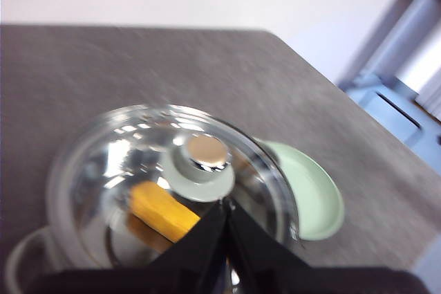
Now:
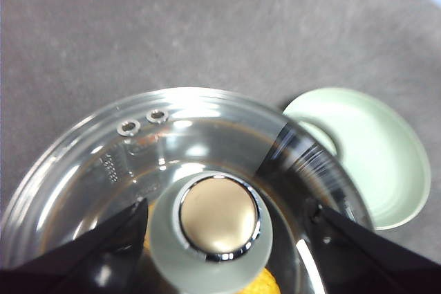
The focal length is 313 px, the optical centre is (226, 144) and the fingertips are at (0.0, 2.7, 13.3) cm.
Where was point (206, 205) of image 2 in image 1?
[200, 146]
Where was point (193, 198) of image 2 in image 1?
[194, 142]
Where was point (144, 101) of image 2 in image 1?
[157, 107]
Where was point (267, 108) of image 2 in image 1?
[235, 128]
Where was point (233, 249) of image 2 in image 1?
[211, 166]
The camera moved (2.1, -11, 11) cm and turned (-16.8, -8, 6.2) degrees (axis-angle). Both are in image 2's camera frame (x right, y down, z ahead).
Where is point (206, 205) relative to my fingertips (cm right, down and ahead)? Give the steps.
Match in image 1: (200, 146)
Lens distortion: small
With the camera's turn undone = (200, 146) rotated by (16.8, 8, -6.2) degrees = (239, 52)
Parallax in y = 52 - 205 = -153 px
Pixels from centre = 52 - 144 = -92 px
Depth = (focal length * move down - pixels from centre * move ahead) / parallax = (313 * (-11) - (-92) * 11) / (-153) = (-3443 - (-1012)) / (-153) = -2431 / (-153) = 15.9 cm
Right of the camera = (x - centre x) * depth / focal length = (206 - 226) * 15.9 / 313 = -1.0 cm
Down from the camera = (y - centre y) * depth / focal length = (205 - 144) * 15.9 / 313 = 3.1 cm
From the fingertips = (right, down, depth) - fingertips = (-1.0, 3.1, 15.9) - (0.0, 2.7, 13.3) = (-1.0, 0.4, 2.6) cm
Would closing now pinch that exact spot? no
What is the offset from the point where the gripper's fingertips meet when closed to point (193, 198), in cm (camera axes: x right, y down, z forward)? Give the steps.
Match in image 1: (194, 142)
Lens distortion: small
With the camera's turn undone = (194, 142) rotated by (16.8, 8, -6.2) degrees = (232, 49)
Parallax in y = 49 - 198 = -149 px
Pixels from centre = 49 - 144 = -95 px
Depth = (focal length * move down - pixels from centre * move ahead) / parallax = (313 * (-11) - (-95) * 11) / (-149) = (-3443 - (-1045)) / (-149) = -2398 / (-149) = 16.1 cm
Right of the camera = (x - centre x) * depth / focal length = (193 - 226) * 16.1 / 313 = -1.7 cm
Down from the camera = (y - centre y) * depth / focal length = (198 - 144) * 16.1 / 313 = 2.8 cm
From the fingertips = (right, down, depth) - fingertips = (-1.7, 2.8, 16.1) - (0.0, 2.7, 13.3) = (-1.7, 0.1, 2.8) cm
Would closing now pinch that exact spot? no
